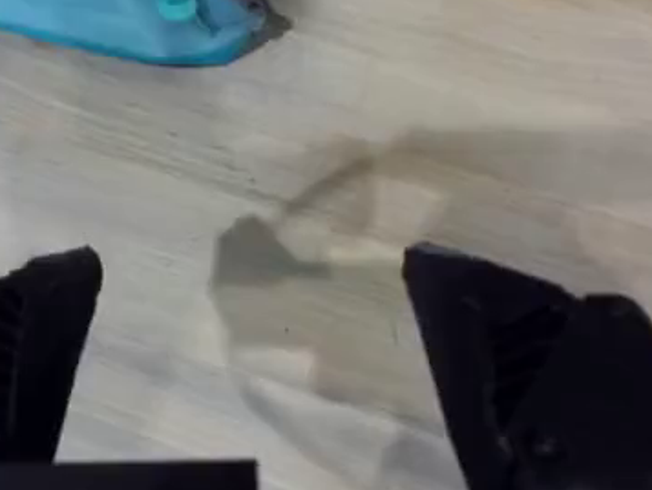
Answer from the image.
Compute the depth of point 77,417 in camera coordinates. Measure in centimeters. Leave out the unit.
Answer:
37.4
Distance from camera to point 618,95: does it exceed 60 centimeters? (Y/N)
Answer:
N
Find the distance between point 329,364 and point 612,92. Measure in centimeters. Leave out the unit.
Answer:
19.4
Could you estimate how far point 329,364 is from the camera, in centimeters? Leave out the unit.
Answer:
36.0
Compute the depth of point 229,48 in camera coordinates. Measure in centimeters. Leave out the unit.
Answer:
32.7
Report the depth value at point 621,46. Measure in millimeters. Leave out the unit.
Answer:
333
